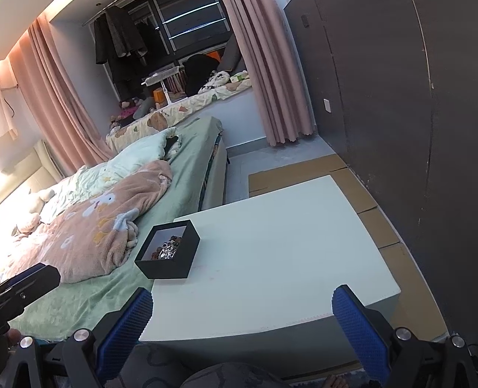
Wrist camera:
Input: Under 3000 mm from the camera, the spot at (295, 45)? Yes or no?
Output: Yes.
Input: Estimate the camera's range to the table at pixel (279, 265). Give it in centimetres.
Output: Depth: 38.2 cm.
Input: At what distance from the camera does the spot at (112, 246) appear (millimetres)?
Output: Close to 545 mm.
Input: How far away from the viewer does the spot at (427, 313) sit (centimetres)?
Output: Around 49.3 cm.
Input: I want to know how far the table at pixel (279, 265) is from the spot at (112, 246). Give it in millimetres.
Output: Estimated: 452 mm.
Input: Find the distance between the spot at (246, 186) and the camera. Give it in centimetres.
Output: I'd estimate 158.5 cm.
